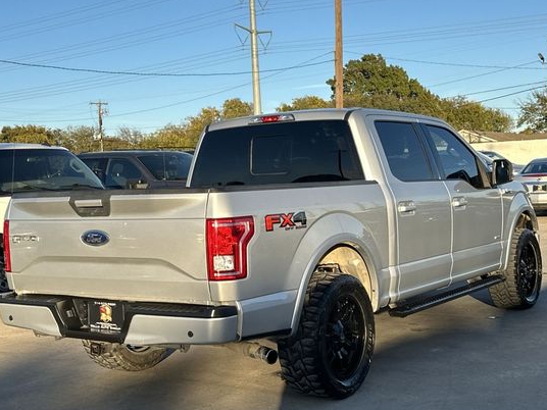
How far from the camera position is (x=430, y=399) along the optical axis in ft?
16.3

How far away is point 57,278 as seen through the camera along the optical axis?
4.86 metres

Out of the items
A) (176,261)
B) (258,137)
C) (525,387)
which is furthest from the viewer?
(258,137)

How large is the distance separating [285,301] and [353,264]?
1047mm

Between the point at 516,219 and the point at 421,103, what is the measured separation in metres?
72.9

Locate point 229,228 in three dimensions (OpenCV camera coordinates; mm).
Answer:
(-257, 139, 4218)

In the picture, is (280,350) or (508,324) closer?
(280,350)

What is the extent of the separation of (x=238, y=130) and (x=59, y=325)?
245 cm

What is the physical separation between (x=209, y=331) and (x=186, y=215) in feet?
2.27

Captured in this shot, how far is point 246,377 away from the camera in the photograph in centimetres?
561

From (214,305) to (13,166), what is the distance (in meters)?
6.32

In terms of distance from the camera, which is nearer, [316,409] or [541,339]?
[316,409]

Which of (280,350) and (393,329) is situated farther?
(393,329)

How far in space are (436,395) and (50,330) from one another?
2.66 metres

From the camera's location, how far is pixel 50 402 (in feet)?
16.8

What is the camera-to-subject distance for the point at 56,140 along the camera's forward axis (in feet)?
228

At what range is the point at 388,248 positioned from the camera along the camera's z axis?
5.61 m

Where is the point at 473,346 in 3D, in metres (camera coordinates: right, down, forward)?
(1.74, 1.23, 6.41)

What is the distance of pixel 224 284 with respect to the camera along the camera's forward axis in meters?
4.22

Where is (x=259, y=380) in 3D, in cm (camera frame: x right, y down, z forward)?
(-10, 133, 551)

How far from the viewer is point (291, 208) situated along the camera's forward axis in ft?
15.3

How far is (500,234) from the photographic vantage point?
740cm

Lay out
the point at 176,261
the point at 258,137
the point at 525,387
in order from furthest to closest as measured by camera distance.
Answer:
1. the point at 258,137
2. the point at 525,387
3. the point at 176,261
